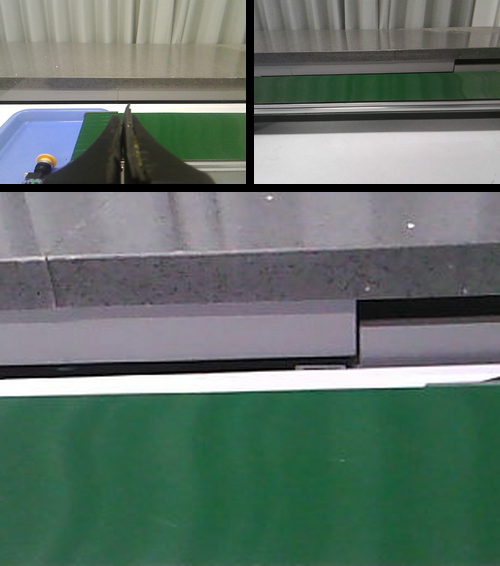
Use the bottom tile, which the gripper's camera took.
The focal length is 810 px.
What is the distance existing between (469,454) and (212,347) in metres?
0.30

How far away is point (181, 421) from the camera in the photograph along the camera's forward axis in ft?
1.33

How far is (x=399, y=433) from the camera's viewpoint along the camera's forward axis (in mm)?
380

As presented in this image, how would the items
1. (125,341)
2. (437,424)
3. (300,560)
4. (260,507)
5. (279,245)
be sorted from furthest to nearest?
(125,341), (279,245), (437,424), (260,507), (300,560)

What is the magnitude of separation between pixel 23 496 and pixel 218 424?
0.10m

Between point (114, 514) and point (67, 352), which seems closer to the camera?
point (114, 514)

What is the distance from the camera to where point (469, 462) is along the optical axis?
1.152 ft

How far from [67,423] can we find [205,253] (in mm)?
211

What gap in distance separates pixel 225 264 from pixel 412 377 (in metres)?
0.16

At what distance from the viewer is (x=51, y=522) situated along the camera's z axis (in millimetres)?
333

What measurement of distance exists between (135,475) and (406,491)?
0.395 ft

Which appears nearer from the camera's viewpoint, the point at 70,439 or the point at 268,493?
the point at 268,493

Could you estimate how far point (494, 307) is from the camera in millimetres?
608

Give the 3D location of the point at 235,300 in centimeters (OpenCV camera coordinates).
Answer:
(-1.1, -5.7, 59.5)

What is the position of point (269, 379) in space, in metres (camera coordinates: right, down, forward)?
(0.015, 0.000, 0.614)

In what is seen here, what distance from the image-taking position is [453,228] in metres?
0.60

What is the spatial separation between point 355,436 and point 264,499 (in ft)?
0.22

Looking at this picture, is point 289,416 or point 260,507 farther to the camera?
point 289,416

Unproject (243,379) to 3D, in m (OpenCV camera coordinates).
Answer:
(-0.005, 0.000, 0.617)

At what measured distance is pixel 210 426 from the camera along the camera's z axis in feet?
1.31

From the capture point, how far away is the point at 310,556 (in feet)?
0.98

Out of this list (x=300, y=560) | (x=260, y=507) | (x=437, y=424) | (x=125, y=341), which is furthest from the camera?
(x=125, y=341)

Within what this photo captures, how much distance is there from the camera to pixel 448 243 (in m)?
0.57
